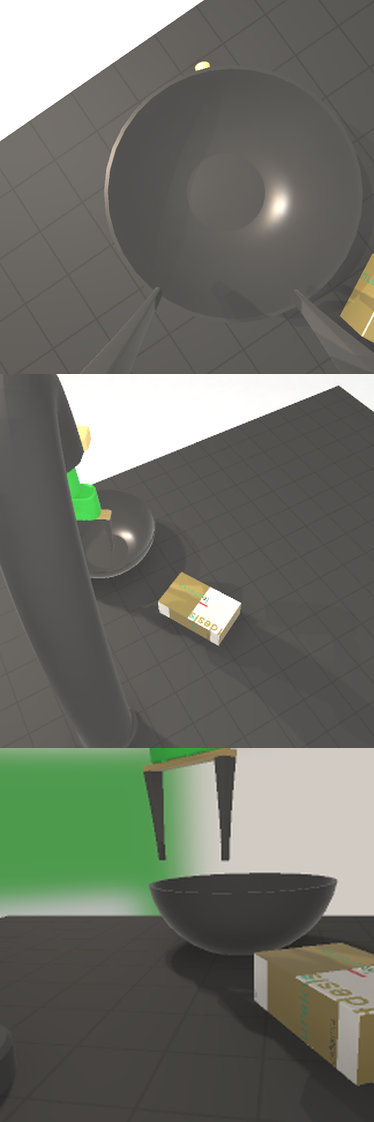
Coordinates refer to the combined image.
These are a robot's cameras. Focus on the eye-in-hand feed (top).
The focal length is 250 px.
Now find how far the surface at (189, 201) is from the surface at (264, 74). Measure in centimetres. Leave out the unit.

13.6

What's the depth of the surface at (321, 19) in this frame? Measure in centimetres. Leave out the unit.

25.5

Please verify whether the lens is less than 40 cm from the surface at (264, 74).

Yes.

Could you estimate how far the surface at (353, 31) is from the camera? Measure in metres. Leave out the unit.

0.251

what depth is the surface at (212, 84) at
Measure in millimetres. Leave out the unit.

208

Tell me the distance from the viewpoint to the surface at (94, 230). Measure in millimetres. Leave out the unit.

271

